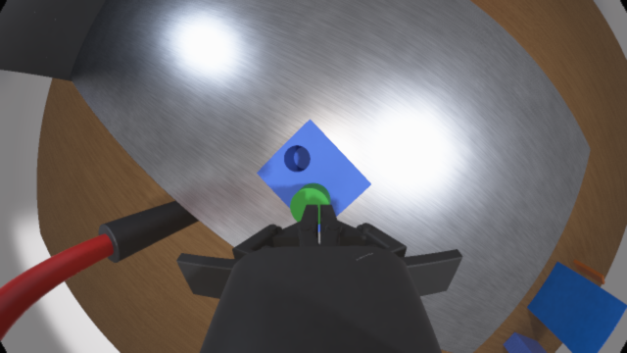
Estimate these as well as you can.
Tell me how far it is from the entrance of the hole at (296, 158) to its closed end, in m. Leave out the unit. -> 0.049
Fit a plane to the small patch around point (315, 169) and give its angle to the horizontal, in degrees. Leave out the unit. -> 0
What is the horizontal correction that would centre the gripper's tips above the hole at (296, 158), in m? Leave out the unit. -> 0.042
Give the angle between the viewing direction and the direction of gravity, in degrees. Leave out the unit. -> 9
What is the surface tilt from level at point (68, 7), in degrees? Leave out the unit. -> 90
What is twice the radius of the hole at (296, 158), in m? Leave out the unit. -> 0.026
